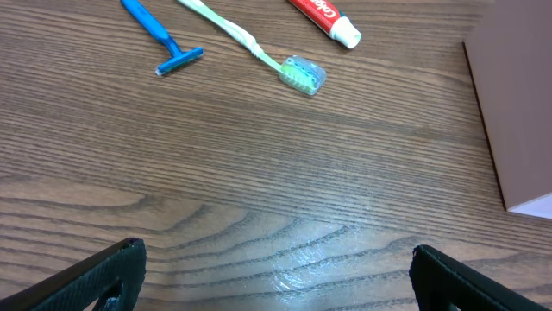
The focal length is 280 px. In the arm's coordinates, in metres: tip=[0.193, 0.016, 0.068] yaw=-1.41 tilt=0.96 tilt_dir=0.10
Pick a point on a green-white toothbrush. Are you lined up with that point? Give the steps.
Green-white toothbrush: pixel (302, 73)
Spot straight below the gripper: (261, 278)
Error right in the image ≈ 0.028 m
Error up in the image ≈ 0.153 m
Image right, in the arm's axes = (cos(yaw), sin(yaw)) = (cos(-1.41), sin(-1.41)) = (0.160, -0.987)
Image up, in the arm's axes = (-sin(yaw), cos(yaw)) = (0.987, 0.160)
Move = error right × image right + error up × image up = 0.028 × (0.160, -0.987) + 0.153 × (0.987, 0.160) = (0.155, -0.003) m
New position = tip + move = (0.193, 0.016) + (0.155, -0.003) = (0.348, 0.013) m
Distance to move = √(0.155² + (-0.003)²) = 0.155 m
Lined up (within 0.02 m)? 0.155 ≥ 0.02, so no
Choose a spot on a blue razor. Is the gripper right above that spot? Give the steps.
Blue razor: pixel (181, 57)
Spot straight below the gripper: (261, 278)
Error right in the image ≈ -0.072 m
Error up in the image ≈ 0.164 m
Image right, in the arm's axes = (cos(yaw), sin(yaw)) = (cos(-1.41), sin(-1.41)) = (0.160, -0.987)
Image up, in the arm's axes = (-sin(yaw), cos(yaw)) = (0.987, 0.160)
Move = error right × image right + error up × image up = -0.072 × (0.160, -0.987) + 0.164 × (0.987, 0.160) = (0.150, 0.097) m
New position = tip + move = (0.193, 0.016) + (0.150, 0.097) = (0.343, 0.113) m
Distance to move = √(0.150² + 0.097²) = 0.179 m
Lined up (within 0.02 m)? 0.179 ≥ 0.02, so no
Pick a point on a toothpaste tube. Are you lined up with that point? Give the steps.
Toothpaste tube: pixel (329, 21)
Spot straight below the gripper: (261, 278)
Error right in the image ≈ 0.055 m
Error up in the image ≈ 0.219 m
Image right, in the arm's axes = (cos(yaw), sin(yaw)) = (cos(-1.41), sin(-1.41)) = (0.160, -0.987)
Image up, in the arm's axes = (-sin(yaw), cos(yaw)) = (0.987, 0.160)
Move = error right × image right + error up × image up = 0.055 × (0.160, -0.987) + 0.219 × (0.987, 0.160) = (0.225, -0.019) m
New position = tip + move = (0.193, 0.016) + (0.225, -0.019) = (0.418, -0.003) m
Distance to move = √(0.225² + (-0.019)²) = 0.226 m
Lined up (within 0.02 m)? 0.226 ≥ 0.02, so no
